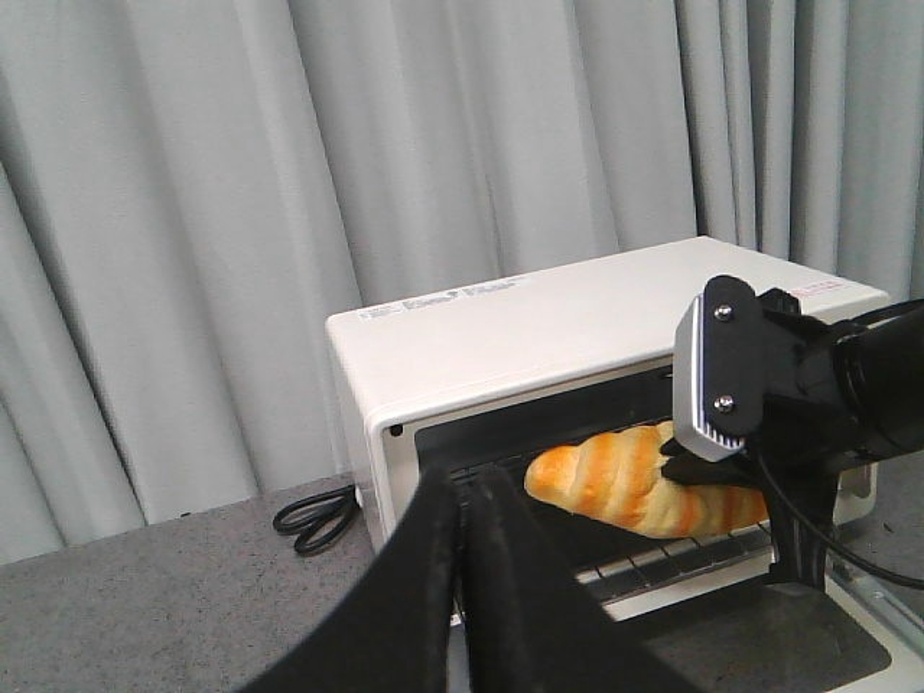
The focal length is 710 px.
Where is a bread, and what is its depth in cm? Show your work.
Location: (608, 480)
Edge pixels: (641, 426), (647, 534)
Size in pixels = sqrt((647 - 641)**2 + (534 - 426)**2) = 108 px
Actual size ~ 6.3 cm
Depth = focal length * actual size / size in pixels = 710 * 6.3 / 108 = 41.4 cm
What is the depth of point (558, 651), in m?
0.07
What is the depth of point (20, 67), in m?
0.55
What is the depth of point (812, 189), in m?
0.83
